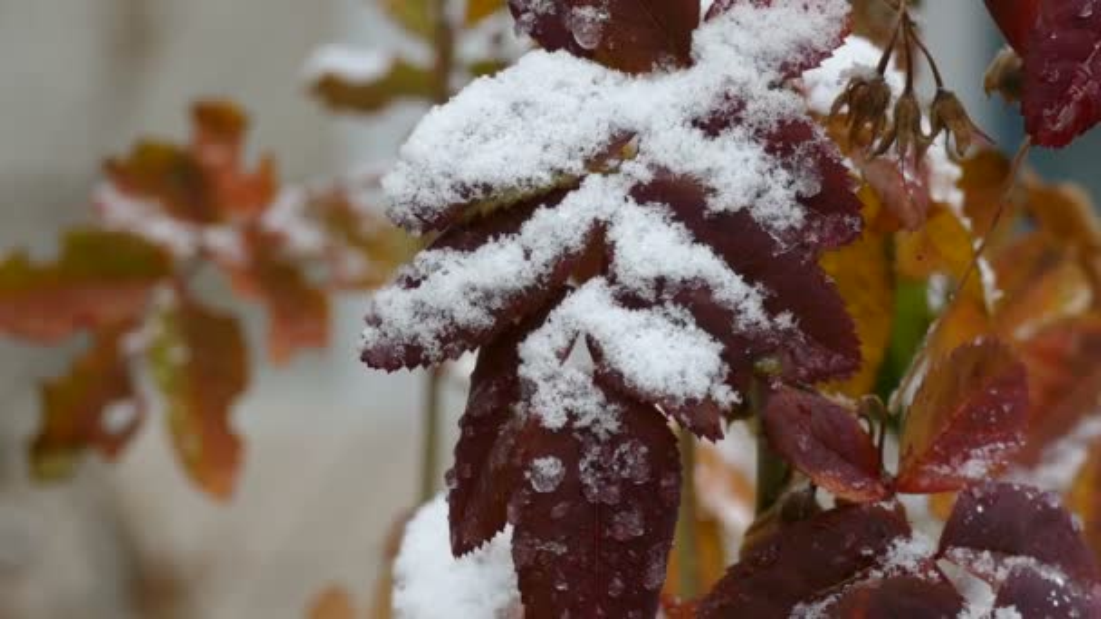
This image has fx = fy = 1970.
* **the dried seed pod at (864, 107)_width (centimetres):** 0.8
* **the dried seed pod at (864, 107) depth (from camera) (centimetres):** 28.9
